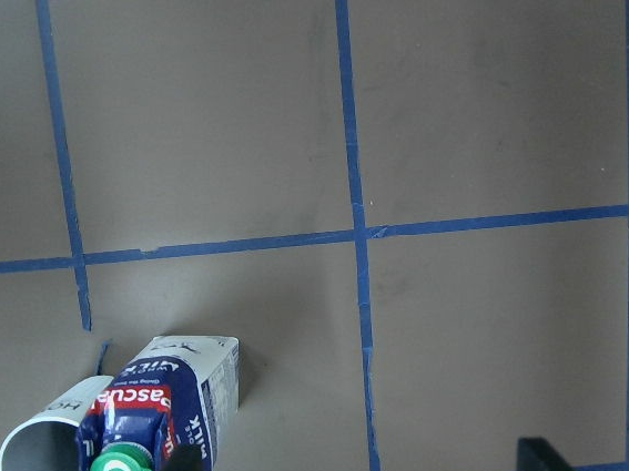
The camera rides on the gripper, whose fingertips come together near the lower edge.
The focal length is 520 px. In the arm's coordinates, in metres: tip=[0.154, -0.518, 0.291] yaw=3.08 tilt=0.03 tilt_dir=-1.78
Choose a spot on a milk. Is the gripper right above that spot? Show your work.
Milk: pixel (166, 416)
Going straight down, the gripper lands at: (331, 303)
Offset right in the image ≈ -0.097 m
Offset up in the image ≈ -0.035 m
Image right, in the arm's axes = (cos(yaw), sin(yaw)) = (cos(3.08), sin(3.08)) = (-0.998, 0.062)
Image up, in the arm's axes = (-sin(yaw), cos(yaw)) = (-0.062, -0.998)
Move = offset right × image right + offset up × image up = -0.097 × (-0.998, 0.062) + (-0.035) × (-0.062, -0.998) = (0.099, 0.029) m
Target = tip + move = (0.154, -0.518) + (0.099, 0.029) = (0.253, -0.489) m
Distance to move = √(0.099² + 0.029²) = 0.103 m
Lined up (within 0.02 m)? 0.103 ≥ 0.02, so no
